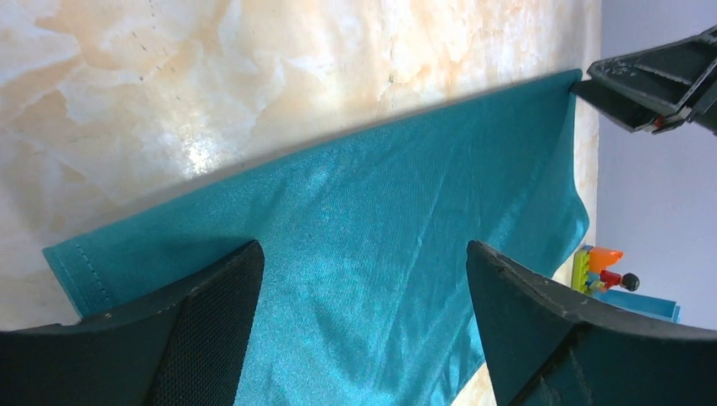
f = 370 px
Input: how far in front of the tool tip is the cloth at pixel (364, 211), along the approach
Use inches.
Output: 1.6 in
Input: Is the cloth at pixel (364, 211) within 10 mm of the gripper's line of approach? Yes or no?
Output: no
